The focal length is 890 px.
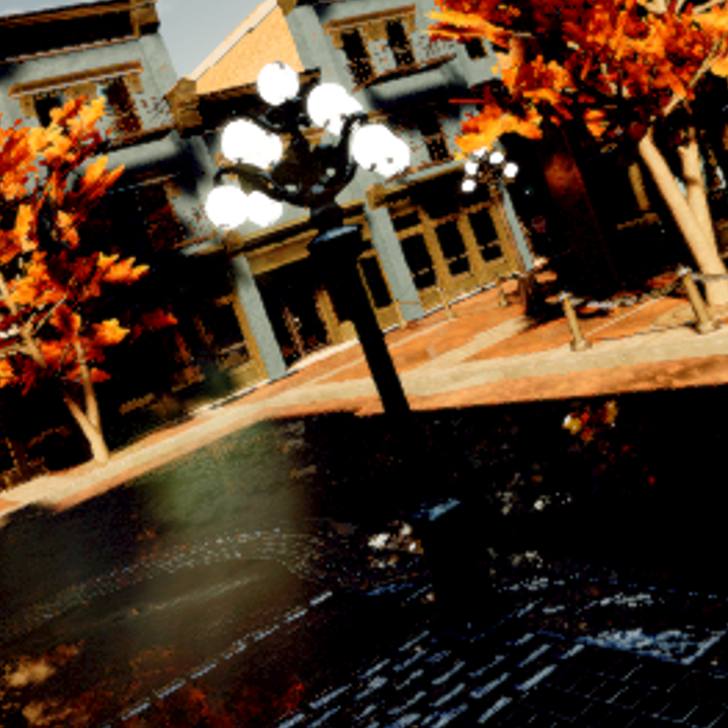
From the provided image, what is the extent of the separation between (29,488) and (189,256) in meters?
7.34

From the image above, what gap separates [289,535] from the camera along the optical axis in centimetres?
950

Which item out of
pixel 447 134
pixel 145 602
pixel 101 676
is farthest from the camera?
pixel 447 134

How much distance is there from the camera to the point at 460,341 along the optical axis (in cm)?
1897

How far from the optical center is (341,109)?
4883 mm

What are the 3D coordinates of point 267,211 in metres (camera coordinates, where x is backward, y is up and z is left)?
(-5.73, 1.01, 0.65)

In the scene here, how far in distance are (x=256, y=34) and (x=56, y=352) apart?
44.6 feet

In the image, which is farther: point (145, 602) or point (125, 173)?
point (125, 173)

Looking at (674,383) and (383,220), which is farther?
(383,220)

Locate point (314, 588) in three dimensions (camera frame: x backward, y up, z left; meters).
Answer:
(-7.48, -1.84, 0.45)

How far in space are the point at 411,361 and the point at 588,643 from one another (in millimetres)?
13588

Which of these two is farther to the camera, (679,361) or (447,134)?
(447,134)

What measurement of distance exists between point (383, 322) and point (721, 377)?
55.5 ft

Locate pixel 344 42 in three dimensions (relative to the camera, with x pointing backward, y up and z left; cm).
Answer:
(-2734, 1008, 70)

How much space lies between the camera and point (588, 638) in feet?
17.3

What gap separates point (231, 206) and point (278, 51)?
80.5ft

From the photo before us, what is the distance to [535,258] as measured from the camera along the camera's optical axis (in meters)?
32.1

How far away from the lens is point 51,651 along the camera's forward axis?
7992 mm

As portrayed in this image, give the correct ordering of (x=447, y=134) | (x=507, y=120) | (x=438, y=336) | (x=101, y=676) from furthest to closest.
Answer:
(x=447, y=134), (x=438, y=336), (x=507, y=120), (x=101, y=676)

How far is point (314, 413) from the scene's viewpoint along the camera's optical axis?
56.1 ft

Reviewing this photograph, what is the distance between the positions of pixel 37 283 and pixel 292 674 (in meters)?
12.8

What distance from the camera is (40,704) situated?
22.5ft

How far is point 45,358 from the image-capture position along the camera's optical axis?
792 inches
